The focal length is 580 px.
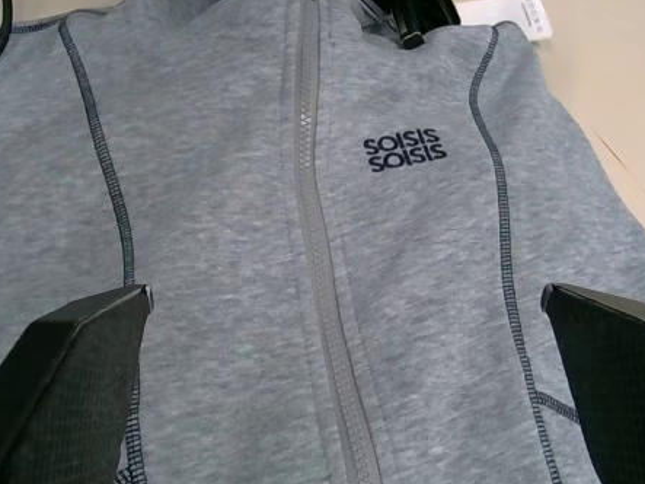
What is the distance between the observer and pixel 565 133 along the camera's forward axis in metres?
0.330

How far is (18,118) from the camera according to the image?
28.7cm

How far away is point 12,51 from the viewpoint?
12.49 inches

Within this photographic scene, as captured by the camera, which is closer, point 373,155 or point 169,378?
point 169,378

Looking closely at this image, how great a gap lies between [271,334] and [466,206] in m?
0.116

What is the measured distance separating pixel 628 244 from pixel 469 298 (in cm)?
9.7

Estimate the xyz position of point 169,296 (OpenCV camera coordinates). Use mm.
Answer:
(-64, 23, 239)

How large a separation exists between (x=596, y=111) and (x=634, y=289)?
0.624 feet

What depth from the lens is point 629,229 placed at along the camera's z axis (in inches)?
11.74

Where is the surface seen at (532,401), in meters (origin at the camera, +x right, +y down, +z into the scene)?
(0.087, 0.066, 0.239)

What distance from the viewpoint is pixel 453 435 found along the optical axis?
0.740 ft

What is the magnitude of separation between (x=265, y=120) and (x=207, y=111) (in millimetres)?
30

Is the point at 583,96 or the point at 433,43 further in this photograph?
the point at 583,96

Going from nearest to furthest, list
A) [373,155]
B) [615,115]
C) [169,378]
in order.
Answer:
[169,378] → [373,155] → [615,115]

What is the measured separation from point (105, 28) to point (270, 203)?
151 mm

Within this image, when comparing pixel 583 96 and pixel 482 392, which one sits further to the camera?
pixel 583 96

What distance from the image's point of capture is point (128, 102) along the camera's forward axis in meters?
0.292

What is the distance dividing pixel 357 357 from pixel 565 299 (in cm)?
14.7

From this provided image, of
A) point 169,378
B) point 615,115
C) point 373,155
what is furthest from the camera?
point 615,115

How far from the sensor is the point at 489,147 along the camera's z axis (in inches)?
12.05

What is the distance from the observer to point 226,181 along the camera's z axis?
0.274 metres

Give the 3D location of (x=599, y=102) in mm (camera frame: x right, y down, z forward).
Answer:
(203, -102, 427)

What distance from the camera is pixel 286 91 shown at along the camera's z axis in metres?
0.301
